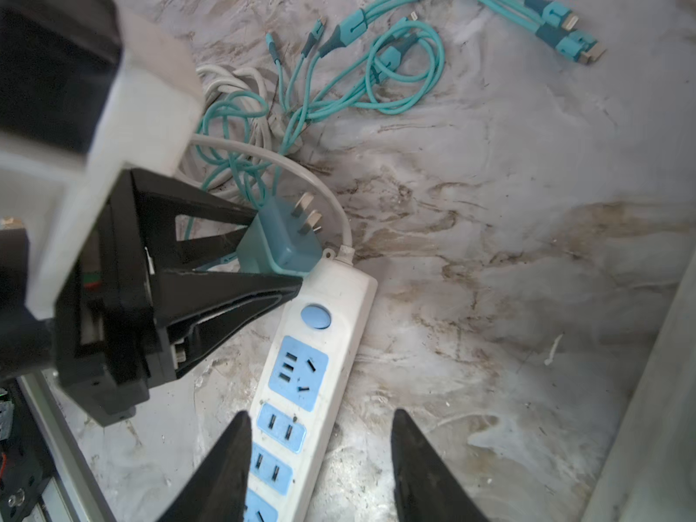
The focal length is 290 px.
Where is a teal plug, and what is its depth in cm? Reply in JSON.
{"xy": [279, 247], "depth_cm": 15.6}
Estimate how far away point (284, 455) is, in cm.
17.8
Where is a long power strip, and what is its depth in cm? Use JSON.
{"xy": [314, 346], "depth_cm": 18.3}
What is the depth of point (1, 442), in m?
0.303
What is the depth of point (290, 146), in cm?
24.1
